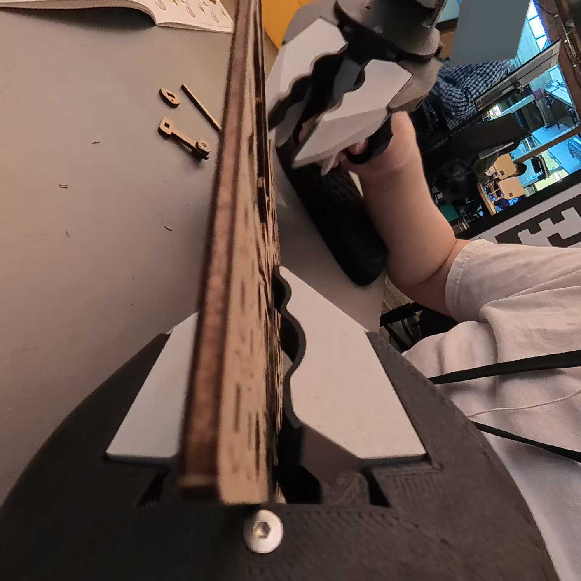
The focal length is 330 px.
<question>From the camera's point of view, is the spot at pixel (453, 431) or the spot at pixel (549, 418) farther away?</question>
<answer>the spot at pixel (549, 418)</answer>
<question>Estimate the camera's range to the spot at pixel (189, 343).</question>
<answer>9.0 centimetres</answer>
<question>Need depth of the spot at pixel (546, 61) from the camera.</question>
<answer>144.5 centimetres</answer>
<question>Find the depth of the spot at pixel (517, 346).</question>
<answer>30.2 centimetres</answer>
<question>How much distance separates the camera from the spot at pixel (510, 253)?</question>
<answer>40.2 centimetres</answer>
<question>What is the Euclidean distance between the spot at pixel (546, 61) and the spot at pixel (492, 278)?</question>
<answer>160.8 centimetres</answer>
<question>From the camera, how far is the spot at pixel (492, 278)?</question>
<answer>39.5 centimetres</answer>
